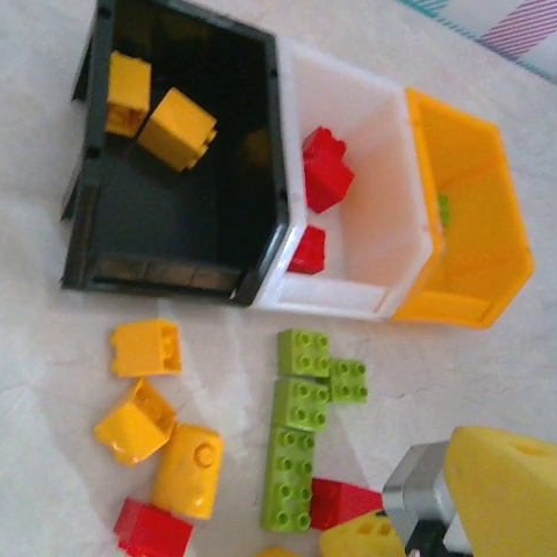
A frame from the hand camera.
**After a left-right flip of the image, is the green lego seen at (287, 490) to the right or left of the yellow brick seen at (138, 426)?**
Left.

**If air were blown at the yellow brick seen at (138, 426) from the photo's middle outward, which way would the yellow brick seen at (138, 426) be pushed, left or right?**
Left.

